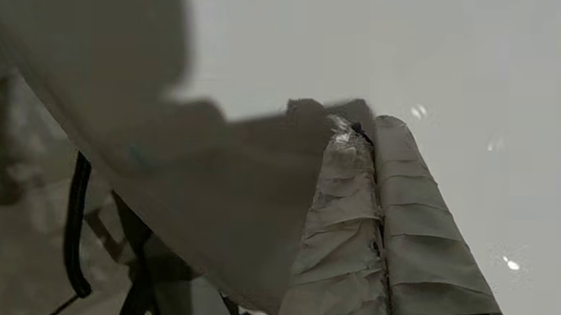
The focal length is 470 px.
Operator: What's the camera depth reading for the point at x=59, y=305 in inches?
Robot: 35.5 in
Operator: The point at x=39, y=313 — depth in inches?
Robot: 35.0 in
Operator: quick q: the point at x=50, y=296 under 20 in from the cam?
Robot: No
